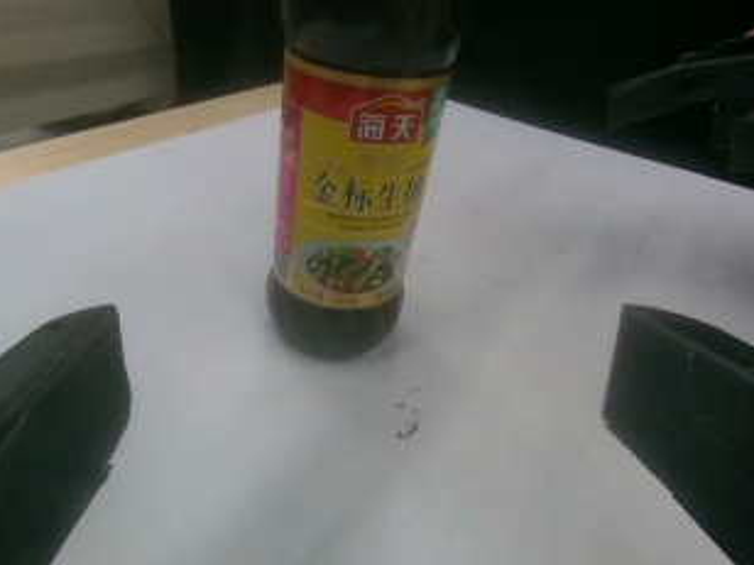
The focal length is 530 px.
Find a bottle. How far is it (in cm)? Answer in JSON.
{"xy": [368, 47], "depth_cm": 16.4}
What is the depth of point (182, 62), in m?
1.592
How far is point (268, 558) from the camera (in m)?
0.177
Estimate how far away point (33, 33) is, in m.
1.365
